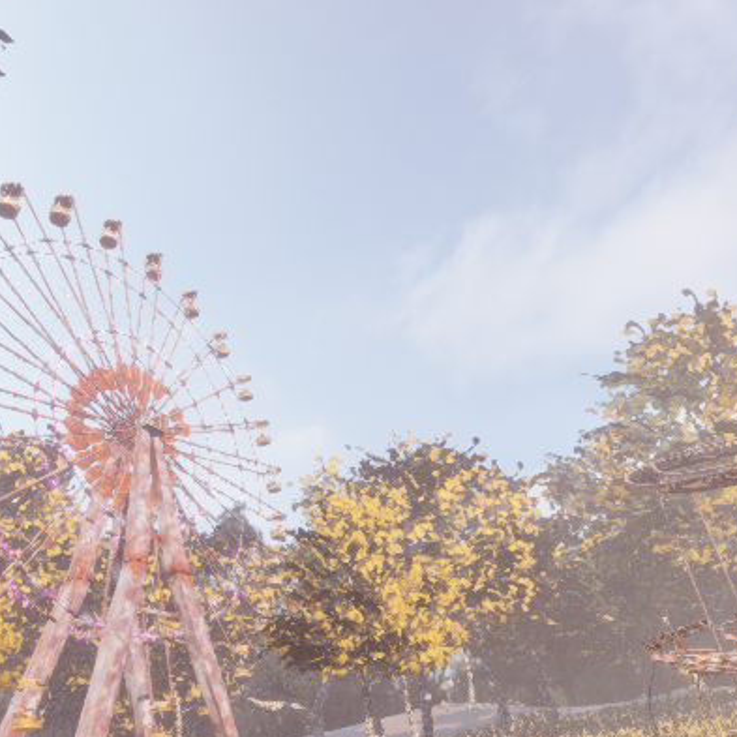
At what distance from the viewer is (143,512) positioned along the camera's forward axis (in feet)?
132

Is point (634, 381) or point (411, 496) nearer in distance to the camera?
point (411, 496)

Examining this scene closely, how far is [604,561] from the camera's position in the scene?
73631 millimetres

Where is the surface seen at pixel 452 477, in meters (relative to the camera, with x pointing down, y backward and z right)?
(11.69, -62.34, 8.20)

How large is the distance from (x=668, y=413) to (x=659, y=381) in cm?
398

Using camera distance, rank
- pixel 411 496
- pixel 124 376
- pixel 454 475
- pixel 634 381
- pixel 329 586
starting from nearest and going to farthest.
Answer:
1. pixel 329 586
2. pixel 124 376
3. pixel 411 496
4. pixel 454 475
5. pixel 634 381

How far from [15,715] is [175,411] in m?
28.0

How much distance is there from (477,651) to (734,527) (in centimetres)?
3336

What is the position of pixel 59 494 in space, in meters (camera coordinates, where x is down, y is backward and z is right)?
(15.56, -67.12, -37.85)

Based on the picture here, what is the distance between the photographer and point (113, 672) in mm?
31274

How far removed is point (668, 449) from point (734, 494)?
19468 millimetres

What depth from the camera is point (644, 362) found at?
251 ft

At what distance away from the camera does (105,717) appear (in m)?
29.4

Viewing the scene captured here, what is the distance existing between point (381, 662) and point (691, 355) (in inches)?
1938

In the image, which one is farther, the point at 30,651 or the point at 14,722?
the point at 30,651

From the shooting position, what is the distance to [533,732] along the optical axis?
74988 mm

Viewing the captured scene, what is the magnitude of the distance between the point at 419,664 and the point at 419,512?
17.5m

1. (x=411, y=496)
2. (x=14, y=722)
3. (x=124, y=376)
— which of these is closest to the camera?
(x=14, y=722)

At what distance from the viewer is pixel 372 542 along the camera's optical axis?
4109 cm

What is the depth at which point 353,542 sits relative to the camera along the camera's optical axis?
137 ft

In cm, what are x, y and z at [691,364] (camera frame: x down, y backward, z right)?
(56, -7154, 3410)

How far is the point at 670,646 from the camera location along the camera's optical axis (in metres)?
64.7
